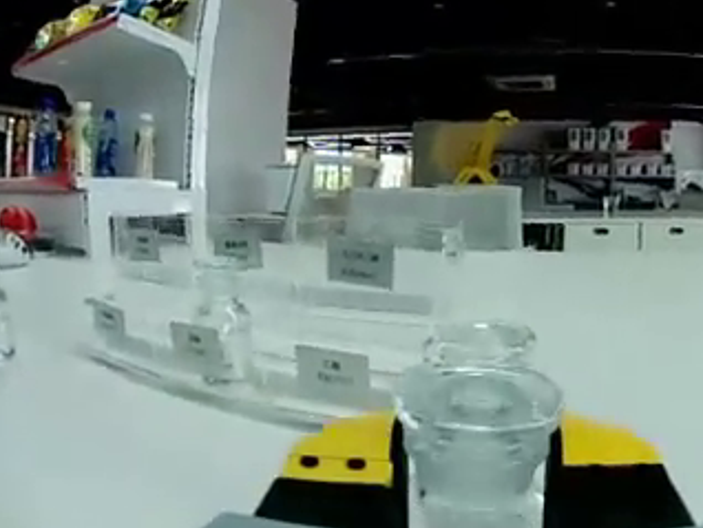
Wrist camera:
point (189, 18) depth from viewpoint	1157 mm
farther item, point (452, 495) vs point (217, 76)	Point (217, 76)
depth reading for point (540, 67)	4676 mm
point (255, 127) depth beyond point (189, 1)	2283 mm
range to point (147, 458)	240 mm
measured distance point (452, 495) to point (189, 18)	1382 mm
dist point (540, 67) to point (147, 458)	5500 mm
